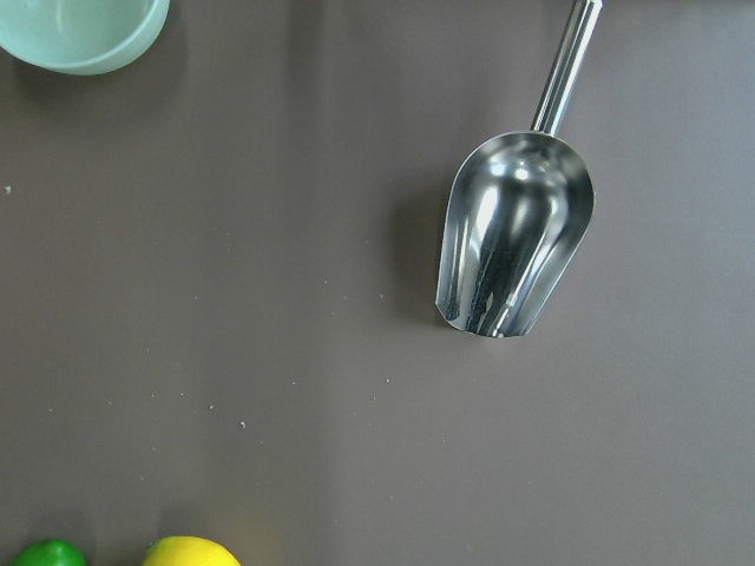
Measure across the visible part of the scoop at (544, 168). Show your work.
Real span ≈ 8.0 cm
Edges: (474, 151), (590, 180)
Apparent span = √((590 - 474)² + (180 - 151)²) = 120 px
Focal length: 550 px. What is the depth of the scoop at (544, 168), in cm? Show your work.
Depth = focal length × real span / apparent span = 550 × 8.0 / 120 = 36.7 cm
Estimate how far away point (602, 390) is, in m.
0.406
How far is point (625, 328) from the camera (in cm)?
40.7
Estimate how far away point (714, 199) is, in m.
0.408
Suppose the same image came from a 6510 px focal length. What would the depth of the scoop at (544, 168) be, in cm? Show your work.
Depth = focal length × real span / apparent span = 6510 × 8.0 / 120 = 434.0 cm
